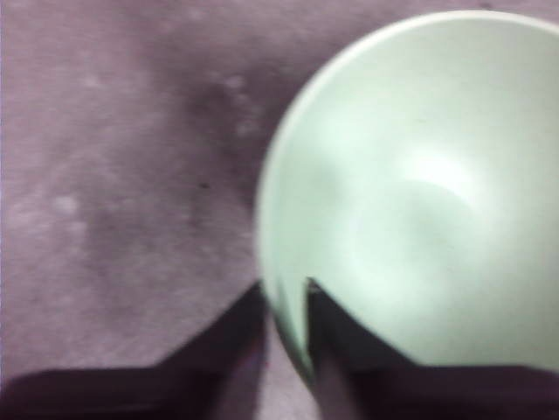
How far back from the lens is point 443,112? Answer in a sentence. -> Point 443,112 appears at a camera distance of 18.1 centimetres.
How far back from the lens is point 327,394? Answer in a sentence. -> Point 327,394 appears at a camera distance of 9.6 centimetres.
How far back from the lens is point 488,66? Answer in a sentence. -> Point 488,66 appears at a camera distance of 16.1 centimetres.
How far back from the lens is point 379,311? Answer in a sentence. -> Point 379,311 appears at a camera distance of 18.7 centimetres.
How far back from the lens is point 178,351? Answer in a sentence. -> Point 178,351 appears at a camera distance of 8.6 centimetres.
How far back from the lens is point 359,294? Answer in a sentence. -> Point 359,294 appears at a camera distance of 18.8 centimetres.
